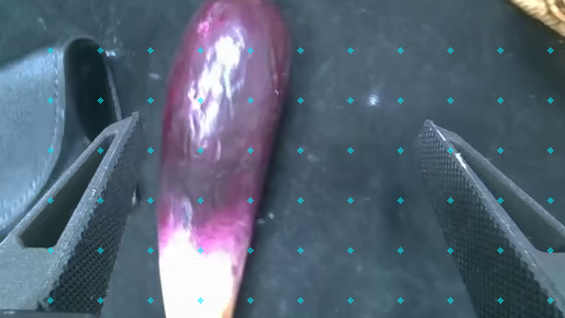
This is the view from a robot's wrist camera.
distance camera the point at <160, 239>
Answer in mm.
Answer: 146
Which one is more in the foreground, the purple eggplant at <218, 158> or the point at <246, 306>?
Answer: purple eggplant at <218, 158>
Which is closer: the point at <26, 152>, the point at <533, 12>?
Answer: point at <26, 152>
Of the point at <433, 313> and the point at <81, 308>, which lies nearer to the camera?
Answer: point at <81, 308>
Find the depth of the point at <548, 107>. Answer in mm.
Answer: 181
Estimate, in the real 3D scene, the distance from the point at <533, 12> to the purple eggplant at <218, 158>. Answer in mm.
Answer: 155
